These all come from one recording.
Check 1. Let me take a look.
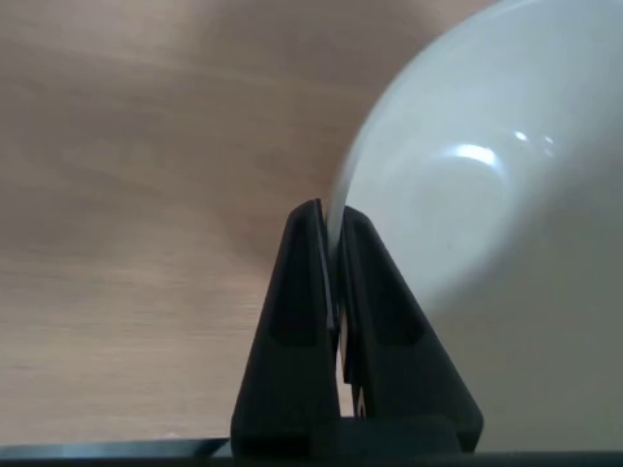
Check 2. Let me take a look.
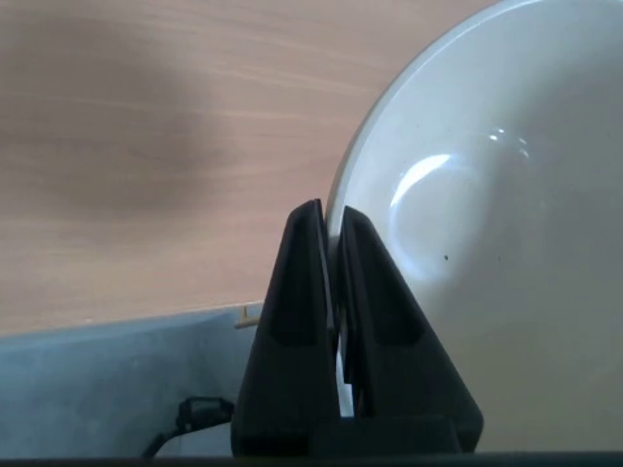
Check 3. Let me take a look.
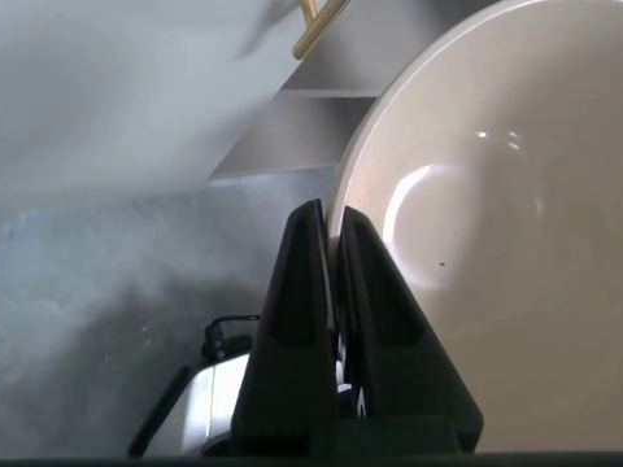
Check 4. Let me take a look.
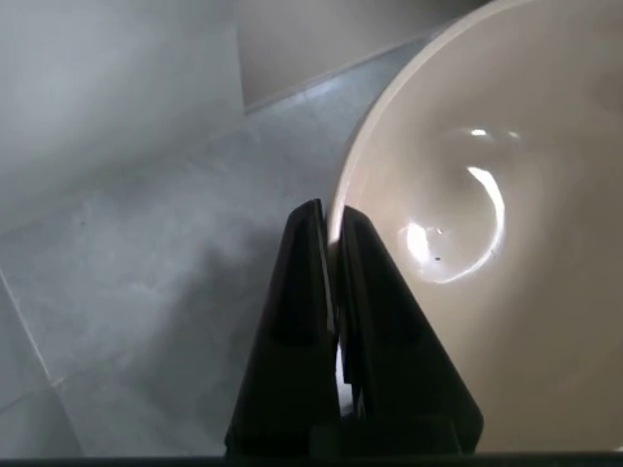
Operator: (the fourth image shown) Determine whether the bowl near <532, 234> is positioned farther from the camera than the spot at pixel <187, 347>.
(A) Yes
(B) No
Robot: B
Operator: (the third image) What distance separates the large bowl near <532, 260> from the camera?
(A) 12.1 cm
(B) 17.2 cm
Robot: B
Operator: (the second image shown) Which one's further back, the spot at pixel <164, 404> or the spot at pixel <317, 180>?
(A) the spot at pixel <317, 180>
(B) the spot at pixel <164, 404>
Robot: B
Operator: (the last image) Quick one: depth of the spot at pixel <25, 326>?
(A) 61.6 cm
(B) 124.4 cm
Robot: A
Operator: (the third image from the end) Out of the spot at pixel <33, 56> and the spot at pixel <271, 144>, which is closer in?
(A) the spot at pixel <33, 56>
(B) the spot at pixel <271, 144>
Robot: A
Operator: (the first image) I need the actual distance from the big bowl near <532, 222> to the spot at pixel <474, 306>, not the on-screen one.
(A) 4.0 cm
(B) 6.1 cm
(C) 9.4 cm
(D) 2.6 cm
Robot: A
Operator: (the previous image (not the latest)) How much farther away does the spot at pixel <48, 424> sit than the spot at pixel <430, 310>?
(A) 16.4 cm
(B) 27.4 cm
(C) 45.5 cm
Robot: C
